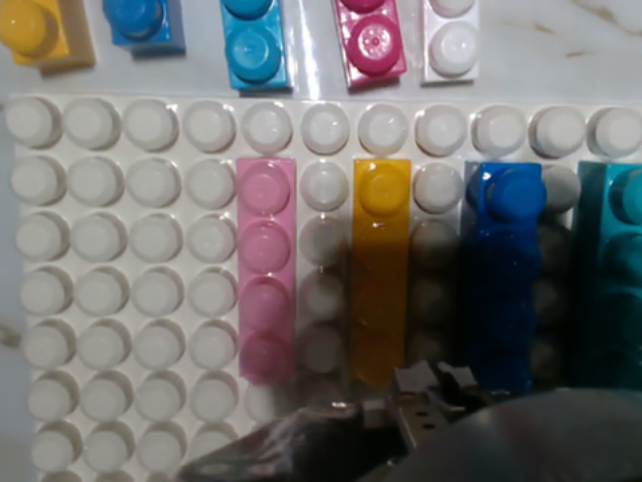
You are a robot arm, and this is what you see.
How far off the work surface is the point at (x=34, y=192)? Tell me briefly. It's 1.6in up.
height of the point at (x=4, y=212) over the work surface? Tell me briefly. Its height is 0.0in.
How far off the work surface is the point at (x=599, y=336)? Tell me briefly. Its height is 2.3in.
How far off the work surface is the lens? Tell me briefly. The camera is at 14.6in.
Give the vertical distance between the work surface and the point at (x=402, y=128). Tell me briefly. Its height is 1.5in.
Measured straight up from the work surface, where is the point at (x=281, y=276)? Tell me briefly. Its height is 1.7in.
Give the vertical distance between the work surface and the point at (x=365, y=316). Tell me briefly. It's 1.7in up.
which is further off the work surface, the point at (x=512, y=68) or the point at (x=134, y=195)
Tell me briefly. The point at (x=134, y=195) is higher.
